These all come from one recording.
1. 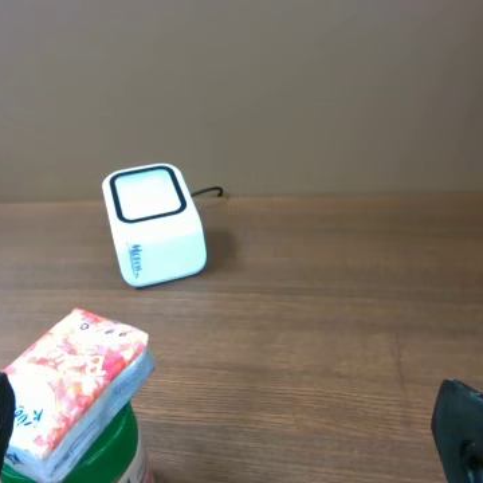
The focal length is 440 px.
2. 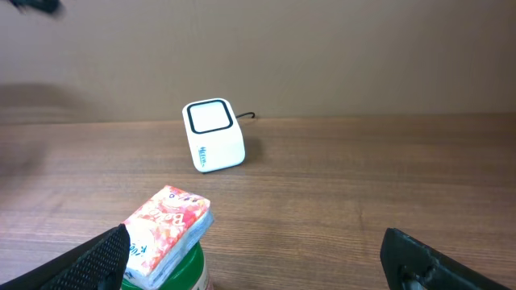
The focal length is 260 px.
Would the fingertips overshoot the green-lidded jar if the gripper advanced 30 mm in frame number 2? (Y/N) N
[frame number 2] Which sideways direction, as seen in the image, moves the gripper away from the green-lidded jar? Right
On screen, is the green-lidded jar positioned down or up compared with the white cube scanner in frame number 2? Down
